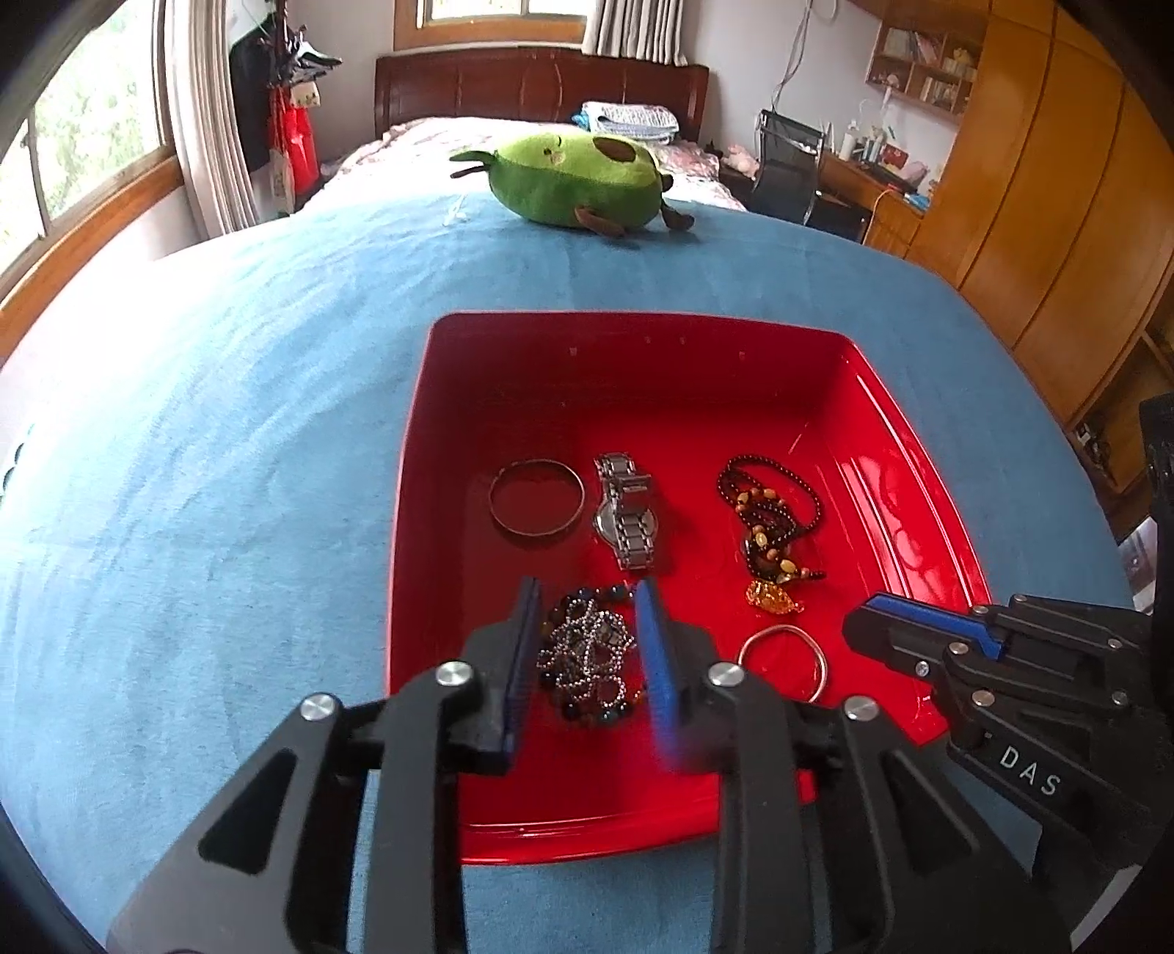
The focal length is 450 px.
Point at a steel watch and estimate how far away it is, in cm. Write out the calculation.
Pixel: (623, 511)
Edges: (596, 512), (655, 515)
Apparent size = sqrt((655 - 596)**2 + (515 - 512)**2) = 59 px
Actual size ~ 3.0 cm
Depth = focal length * actual size / apparent size = 450 * 3.0 / 59 = 22.9 cm
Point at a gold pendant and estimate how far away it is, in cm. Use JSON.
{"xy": [772, 597], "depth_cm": 20.9}
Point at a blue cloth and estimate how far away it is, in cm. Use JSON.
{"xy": [220, 441], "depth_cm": 22.8}
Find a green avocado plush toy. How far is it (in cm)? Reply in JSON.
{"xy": [580, 180], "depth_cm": 36.9}
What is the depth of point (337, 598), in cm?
18.7
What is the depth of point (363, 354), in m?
0.282
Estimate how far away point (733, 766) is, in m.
0.057
